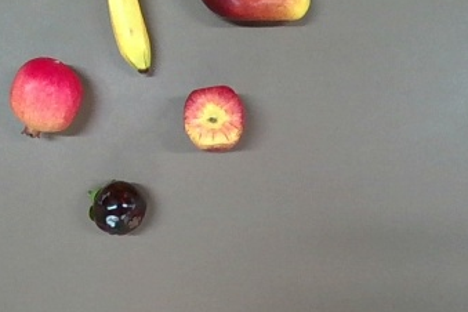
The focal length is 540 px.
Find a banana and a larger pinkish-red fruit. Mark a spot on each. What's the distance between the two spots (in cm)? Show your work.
Banana: pixel (127, 32), depth ≈ 56.7 cm
Larger pinkish-red fruit: pixel (47, 89), depth ≈ 55.1 cm
Offset across the image ≈ 10.3 cm
Depth offset = 56.7 - 55.1 = 1.6 cm
Distance = √(offset across the image² + depth offset²) = √(10.3² + 1.6²) = 10.4 cm
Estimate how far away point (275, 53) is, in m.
0.602
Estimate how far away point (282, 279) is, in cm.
64.7
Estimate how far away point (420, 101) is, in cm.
60.8
